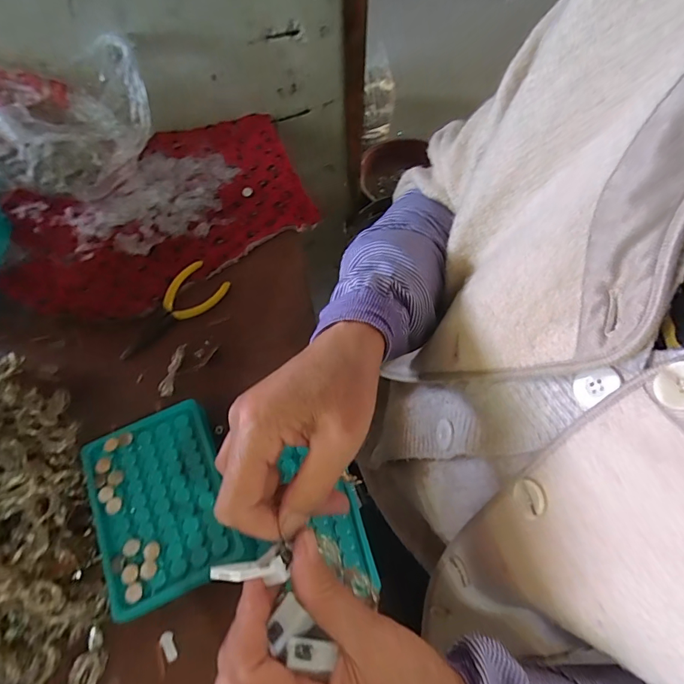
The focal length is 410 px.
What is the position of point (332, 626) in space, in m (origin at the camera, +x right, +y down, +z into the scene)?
(-0.005, 0.140, 0.201)

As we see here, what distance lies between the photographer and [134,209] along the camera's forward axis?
477mm

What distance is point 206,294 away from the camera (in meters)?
0.426

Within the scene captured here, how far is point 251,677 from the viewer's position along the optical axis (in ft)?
0.563

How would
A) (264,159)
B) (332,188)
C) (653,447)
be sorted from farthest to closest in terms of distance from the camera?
1. (332,188)
2. (264,159)
3. (653,447)

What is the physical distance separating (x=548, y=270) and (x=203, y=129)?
1.662 feet

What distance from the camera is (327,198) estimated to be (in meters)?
0.722

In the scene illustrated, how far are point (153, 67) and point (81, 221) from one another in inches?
7.85

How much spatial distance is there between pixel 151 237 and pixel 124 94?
16.5 cm

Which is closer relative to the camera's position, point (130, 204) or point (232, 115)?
point (130, 204)

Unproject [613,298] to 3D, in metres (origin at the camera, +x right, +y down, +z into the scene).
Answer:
(0.142, -0.023, 0.215)

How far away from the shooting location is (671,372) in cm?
18.6

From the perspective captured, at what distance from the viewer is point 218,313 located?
0.417m

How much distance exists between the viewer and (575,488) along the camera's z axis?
21.9 cm

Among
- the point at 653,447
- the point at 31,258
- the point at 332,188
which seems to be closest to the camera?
the point at 653,447

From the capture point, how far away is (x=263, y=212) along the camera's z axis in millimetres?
470

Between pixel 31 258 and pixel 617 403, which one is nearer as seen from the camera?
pixel 617 403

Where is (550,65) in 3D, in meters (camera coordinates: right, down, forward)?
(0.114, -0.151, 0.224)

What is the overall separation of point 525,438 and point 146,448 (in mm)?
285

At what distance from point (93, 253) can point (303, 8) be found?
1.209 ft

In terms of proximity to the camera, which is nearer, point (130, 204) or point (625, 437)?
point (625, 437)

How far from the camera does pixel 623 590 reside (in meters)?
0.197

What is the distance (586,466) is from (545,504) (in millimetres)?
35
